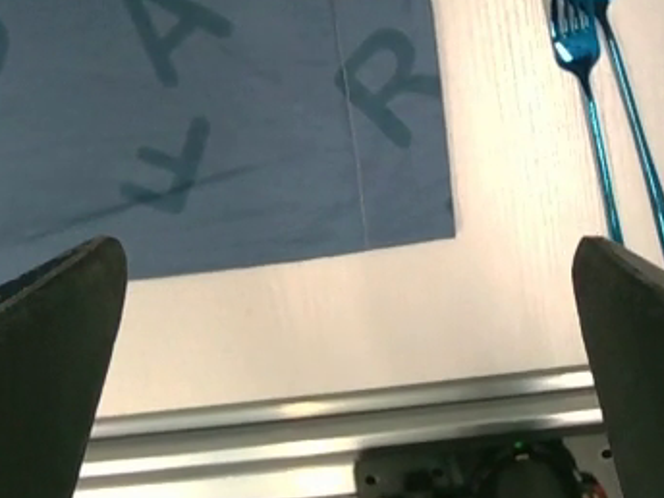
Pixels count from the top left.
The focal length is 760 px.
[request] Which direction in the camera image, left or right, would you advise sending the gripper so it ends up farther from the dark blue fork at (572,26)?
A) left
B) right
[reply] A
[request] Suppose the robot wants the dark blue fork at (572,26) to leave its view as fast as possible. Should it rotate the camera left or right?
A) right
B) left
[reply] B
